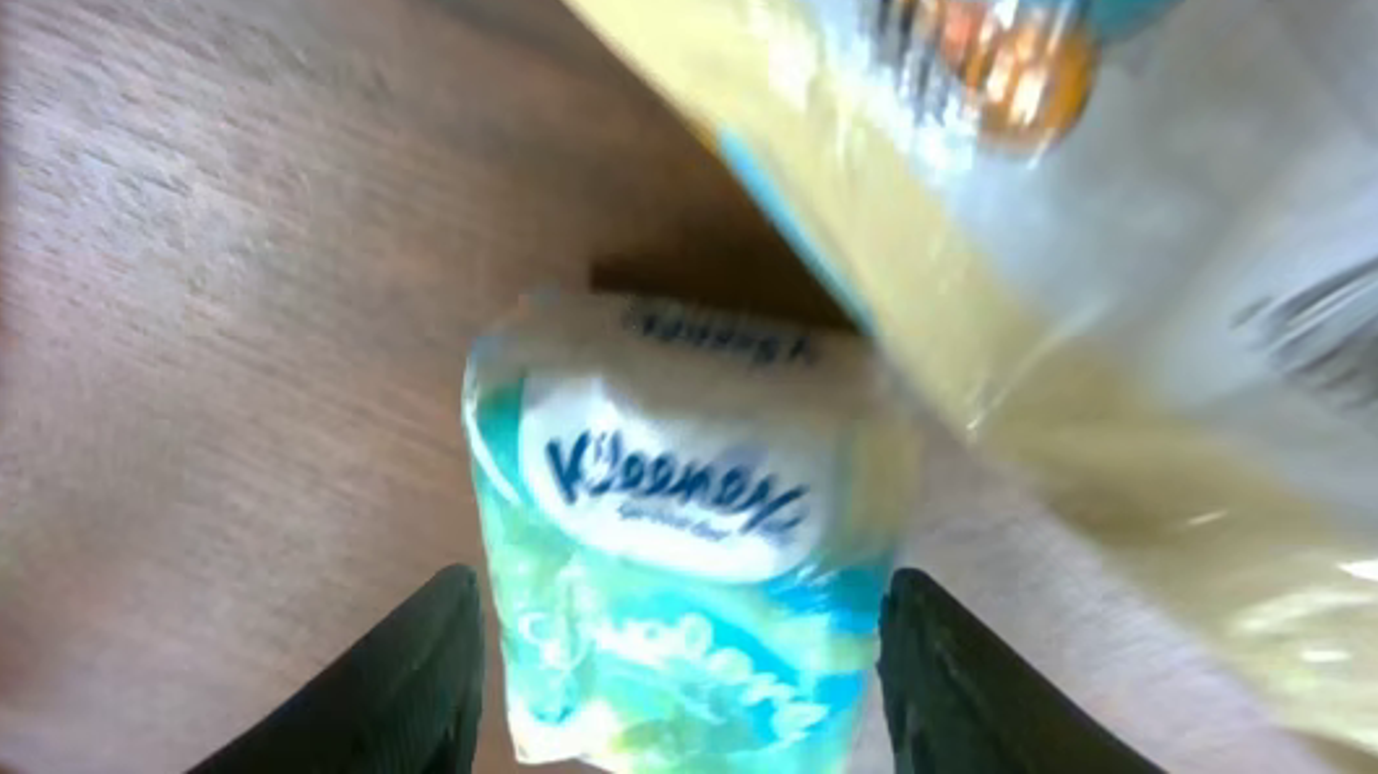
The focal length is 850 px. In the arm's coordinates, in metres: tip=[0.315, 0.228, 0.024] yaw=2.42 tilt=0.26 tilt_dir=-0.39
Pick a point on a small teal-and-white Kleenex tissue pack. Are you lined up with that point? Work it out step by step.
Small teal-and-white Kleenex tissue pack: at (686, 540)
Going straight down, the gripper lands at: (677, 606)
Gap right in the image: about 0.001 m
Gap up in the image: about 0.010 m
Image right, in the arm's axes = (cos(yaw), sin(yaw)) = (cos(2.42), sin(2.42)) = (-0.751, 0.661)
Image up, in the arm's axes = (-sin(yaw), cos(yaw)) = (-0.661, -0.751)
Move = gap right * image right + gap up * image up = 0.001 * (-0.751, 0.661) + 0.010 * (-0.661, -0.751) = (-0.007, -0.007) m
Target = tip + move = (0.315, 0.228) + (-0.007, -0.007) = (0.308, 0.221) m
Distance to move = sqrt((-0.007)^2 + (-0.007)^2) = 0.010 m
Lined up (within 0.02 m)? 0.010 < 0.02, so yes
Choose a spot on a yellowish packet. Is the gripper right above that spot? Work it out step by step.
Yellowish packet: at (897, 175)
Going straight down, the gripper lands at: (677, 606)
Gap right in the image: about 0.018 m
Gap up in the image: about 0.043 m
Image right, in the arm's axes = (cos(yaw), sin(yaw)) = (cos(2.42), sin(2.42)) = (-0.751, 0.661)
Image up, in the arm's axes = (-sin(yaw), cos(yaw)) = (-0.661, -0.751)
Move = gap right * image right + gap up * image up = 0.018 * (-0.751, 0.661) + 0.043 * (-0.661, -0.751) = (-0.042, -0.020) m
Target = tip + move = (0.315, 0.228) + (-0.042, -0.020) = (0.273, 0.208) m
Distance to move = sqrt((-0.042)^2 + (-0.020)^2) = 0.047 m
Lined up (within 0.02 m)? 0.047 >= 0.02, so no
